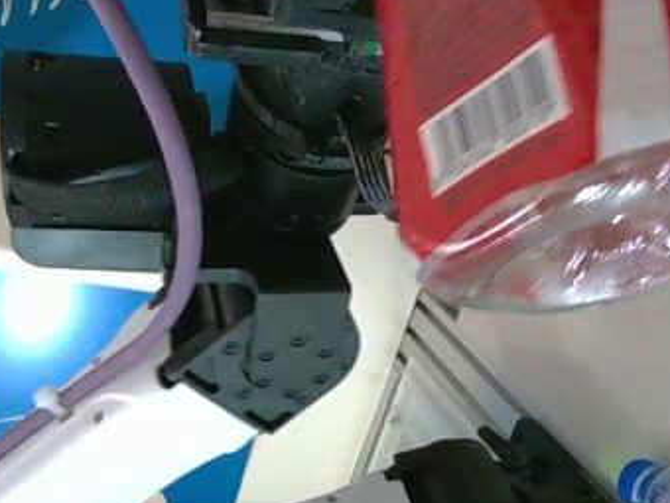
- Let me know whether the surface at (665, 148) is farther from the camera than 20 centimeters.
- no
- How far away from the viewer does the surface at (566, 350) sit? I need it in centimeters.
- 56.3 centimeters
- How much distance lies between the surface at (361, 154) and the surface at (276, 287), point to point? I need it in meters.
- 0.060 meters
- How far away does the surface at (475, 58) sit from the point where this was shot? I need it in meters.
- 0.106 meters
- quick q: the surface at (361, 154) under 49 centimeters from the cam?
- yes
